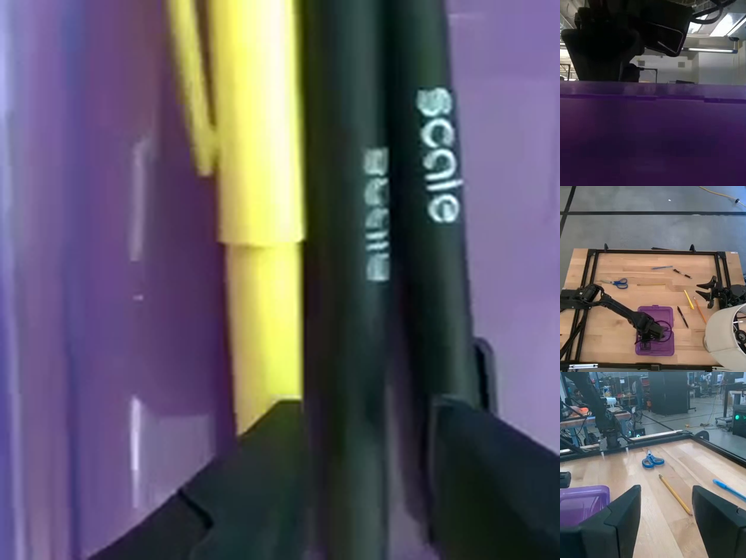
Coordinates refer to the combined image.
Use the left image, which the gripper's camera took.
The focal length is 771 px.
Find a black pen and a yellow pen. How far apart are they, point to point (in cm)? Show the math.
Black pen: pixel (342, 337), depth ≈ 10.1 cm
Yellow pen: pixel (252, 146), depth ≈ 9.3 cm
Offset across the image ≈ 2.6 cm
Depth offset = 10.1 − 9.3 = 0.8 cm
Total distance = √(offset across the image² + depth offset²) = √(2.6² + 0.8²) = 2.7 cm
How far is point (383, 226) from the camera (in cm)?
9.9
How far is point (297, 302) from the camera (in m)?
0.100
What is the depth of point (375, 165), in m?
0.097
